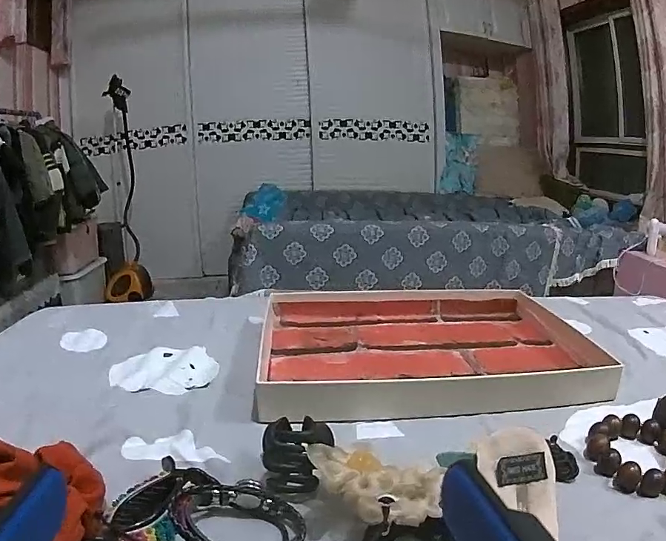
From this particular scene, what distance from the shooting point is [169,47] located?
3163 millimetres

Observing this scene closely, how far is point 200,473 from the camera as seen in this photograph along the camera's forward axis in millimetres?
234

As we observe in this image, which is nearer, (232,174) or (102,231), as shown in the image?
(102,231)

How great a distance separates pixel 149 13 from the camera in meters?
3.059

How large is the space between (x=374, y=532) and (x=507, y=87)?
4211 mm

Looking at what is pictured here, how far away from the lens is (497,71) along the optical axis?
374.1 centimetres

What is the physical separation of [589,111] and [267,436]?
3.910 metres

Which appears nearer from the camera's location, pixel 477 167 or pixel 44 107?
pixel 44 107

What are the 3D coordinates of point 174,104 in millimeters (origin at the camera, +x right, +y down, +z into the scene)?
(-1189, -1342, 3287)

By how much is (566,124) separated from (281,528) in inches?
148.53

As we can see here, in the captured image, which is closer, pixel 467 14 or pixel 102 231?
pixel 102 231

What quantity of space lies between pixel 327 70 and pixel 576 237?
7.857 ft

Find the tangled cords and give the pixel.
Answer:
(207, 522)

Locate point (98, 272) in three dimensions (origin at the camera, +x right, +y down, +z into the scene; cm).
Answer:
(-161.5, -1.9, 286.9)

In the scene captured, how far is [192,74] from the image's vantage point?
3255 millimetres

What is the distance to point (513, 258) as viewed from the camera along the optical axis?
1.737 meters

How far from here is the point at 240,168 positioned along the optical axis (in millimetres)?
3481

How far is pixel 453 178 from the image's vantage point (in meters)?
3.691
